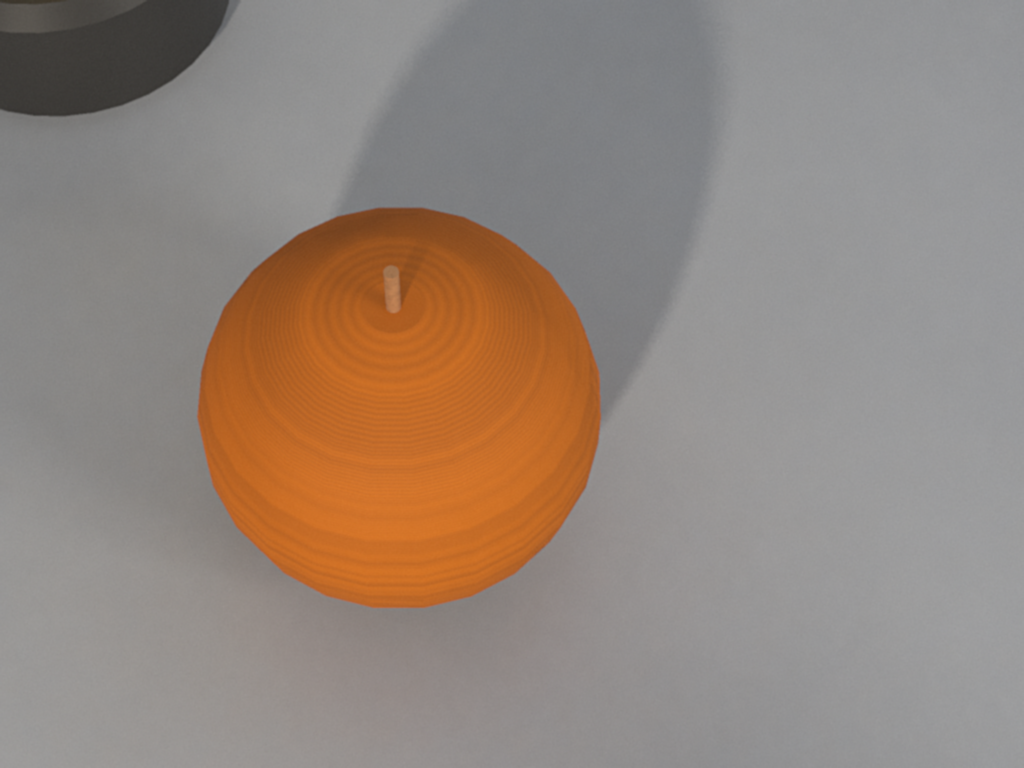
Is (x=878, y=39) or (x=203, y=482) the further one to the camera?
(x=878, y=39)

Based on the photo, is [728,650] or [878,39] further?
[878,39]

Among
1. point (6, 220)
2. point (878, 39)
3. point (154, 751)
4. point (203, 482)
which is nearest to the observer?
point (154, 751)

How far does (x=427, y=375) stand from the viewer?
0.33 m

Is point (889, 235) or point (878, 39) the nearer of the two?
point (889, 235)

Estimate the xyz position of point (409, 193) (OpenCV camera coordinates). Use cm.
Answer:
(-2.2, -4.0, 42.4)

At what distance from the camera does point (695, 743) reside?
0.36 meters

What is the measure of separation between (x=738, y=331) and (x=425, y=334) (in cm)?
9.9

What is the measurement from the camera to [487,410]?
32.8cm

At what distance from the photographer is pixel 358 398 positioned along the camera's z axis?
325 mm

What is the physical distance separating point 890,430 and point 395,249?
115mm

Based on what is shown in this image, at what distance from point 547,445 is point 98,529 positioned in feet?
0.32

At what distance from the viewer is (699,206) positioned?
423mm

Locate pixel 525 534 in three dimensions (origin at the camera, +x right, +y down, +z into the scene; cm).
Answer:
(0.2, 2.6, 34.0)

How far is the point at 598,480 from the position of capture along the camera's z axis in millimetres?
389

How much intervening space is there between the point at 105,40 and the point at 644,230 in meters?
0.12

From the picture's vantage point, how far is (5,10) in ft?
1.33

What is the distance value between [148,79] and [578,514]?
0.442ft

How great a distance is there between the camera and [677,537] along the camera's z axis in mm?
383

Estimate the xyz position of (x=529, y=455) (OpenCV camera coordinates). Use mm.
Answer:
(3, 12, 333)

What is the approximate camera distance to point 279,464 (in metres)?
0.33

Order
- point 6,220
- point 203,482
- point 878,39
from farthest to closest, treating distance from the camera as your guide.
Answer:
point 878,39 → point 6,220 → point 203,482

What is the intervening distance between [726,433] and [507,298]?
76 mm
